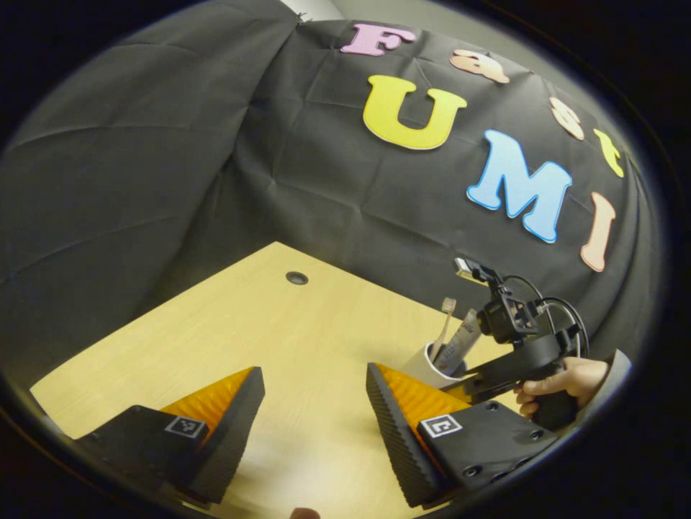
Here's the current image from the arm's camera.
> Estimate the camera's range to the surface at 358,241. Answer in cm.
~81.9cm
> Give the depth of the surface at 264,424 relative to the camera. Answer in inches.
~8.7in
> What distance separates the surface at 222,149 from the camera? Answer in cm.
~76.3cm
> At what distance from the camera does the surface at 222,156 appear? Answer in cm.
~78.8cm
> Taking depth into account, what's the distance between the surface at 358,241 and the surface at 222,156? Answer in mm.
~698mm
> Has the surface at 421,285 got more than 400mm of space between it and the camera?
yes
